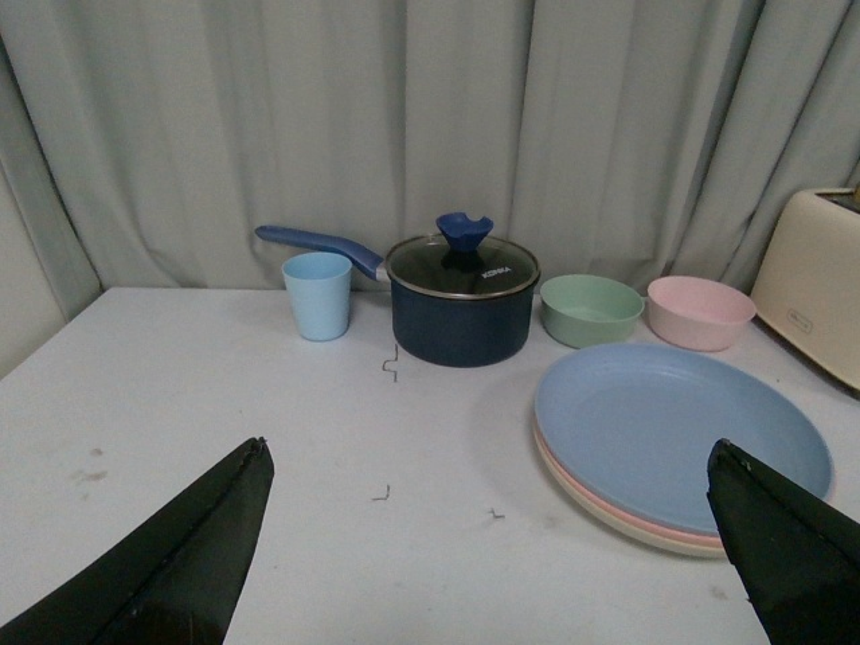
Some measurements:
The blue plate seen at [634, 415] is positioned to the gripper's right.
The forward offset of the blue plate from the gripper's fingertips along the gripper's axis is 0.311 meters.
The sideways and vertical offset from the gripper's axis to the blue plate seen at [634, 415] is 0.181 meters right and 0.246 meters down.
